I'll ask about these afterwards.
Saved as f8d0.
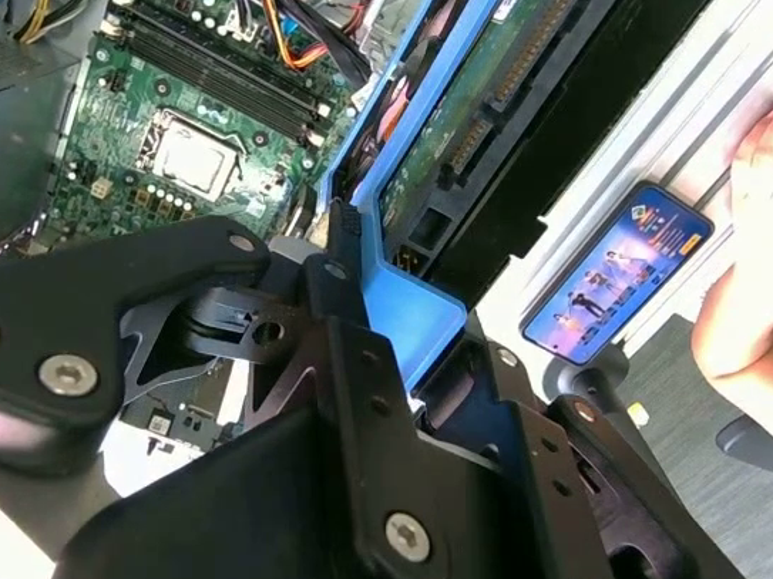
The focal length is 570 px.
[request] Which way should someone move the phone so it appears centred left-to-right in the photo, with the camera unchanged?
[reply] left
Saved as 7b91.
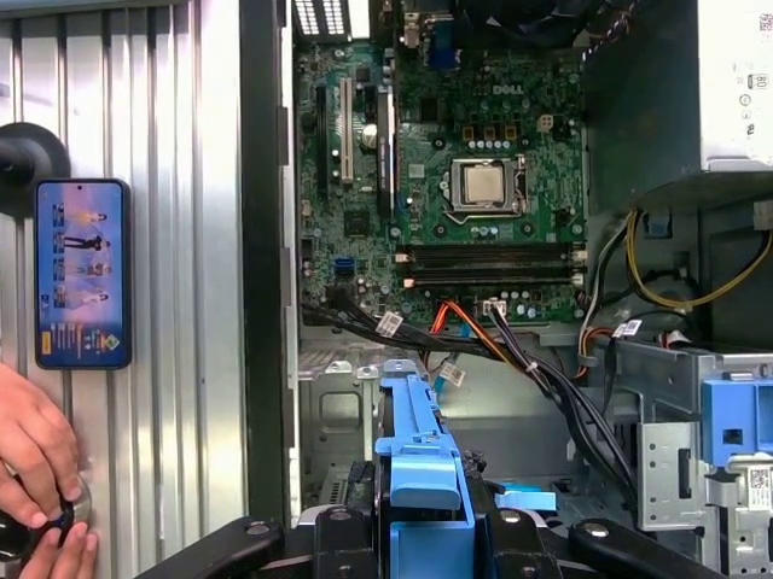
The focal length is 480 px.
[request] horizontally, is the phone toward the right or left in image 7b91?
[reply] left
